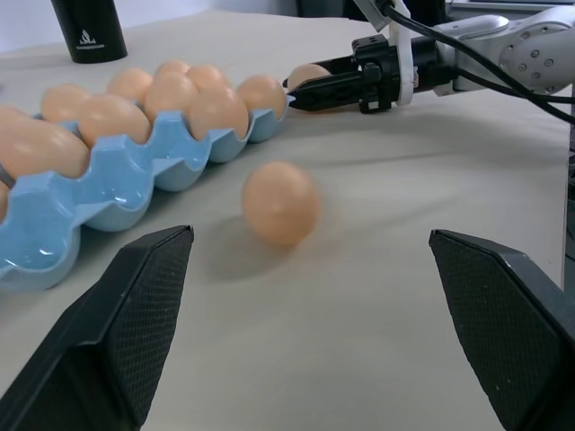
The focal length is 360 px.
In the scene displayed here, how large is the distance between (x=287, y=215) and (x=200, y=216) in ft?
0.233

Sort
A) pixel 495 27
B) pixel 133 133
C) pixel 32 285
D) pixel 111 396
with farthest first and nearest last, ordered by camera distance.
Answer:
pixel 495 27 → pixel 133 133 → pixel 32 285 → pixel 111 396

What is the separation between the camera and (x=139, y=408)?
0.219 ft

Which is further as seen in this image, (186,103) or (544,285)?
(186,103)

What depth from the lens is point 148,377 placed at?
70 millimetres

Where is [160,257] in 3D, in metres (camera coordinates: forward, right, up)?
(0.078, -0.028, -0.009)

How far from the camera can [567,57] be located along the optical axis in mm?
271

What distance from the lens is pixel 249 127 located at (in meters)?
0.276

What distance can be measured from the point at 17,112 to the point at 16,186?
0.250 ft

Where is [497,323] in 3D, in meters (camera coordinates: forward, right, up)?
(0.072, 0.043, -0.022)

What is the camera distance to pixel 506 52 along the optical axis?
28.8cm

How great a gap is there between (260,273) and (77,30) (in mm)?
520

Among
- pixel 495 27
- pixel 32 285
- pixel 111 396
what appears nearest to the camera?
pixel 111 396

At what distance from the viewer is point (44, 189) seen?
0.583ft

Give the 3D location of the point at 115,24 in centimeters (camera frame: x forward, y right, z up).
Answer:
(53.0, -26.1, 29.3)

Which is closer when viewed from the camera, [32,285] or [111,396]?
[111,396]

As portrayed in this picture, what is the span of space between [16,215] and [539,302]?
0.689 feet

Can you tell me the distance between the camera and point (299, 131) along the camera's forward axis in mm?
325

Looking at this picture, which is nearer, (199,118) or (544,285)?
(544,285)

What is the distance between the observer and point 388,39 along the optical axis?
320 millimetres

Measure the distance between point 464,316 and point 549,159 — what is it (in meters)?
0.261

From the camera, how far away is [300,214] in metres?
0.183

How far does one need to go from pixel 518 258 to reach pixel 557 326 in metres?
0.018
